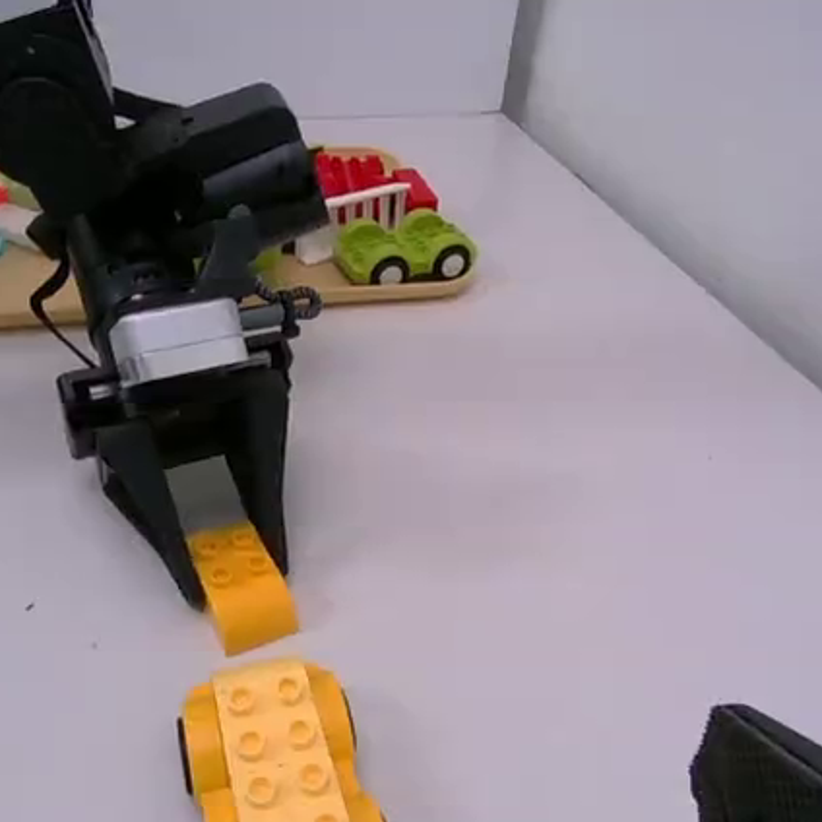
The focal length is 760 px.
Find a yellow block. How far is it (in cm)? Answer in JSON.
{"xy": [245, 586], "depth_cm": 31.4}
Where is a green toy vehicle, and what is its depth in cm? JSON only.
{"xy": [425, 247], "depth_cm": 53.6}
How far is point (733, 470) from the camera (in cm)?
41.2
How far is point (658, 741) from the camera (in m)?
0.292
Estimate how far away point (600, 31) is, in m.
0.699
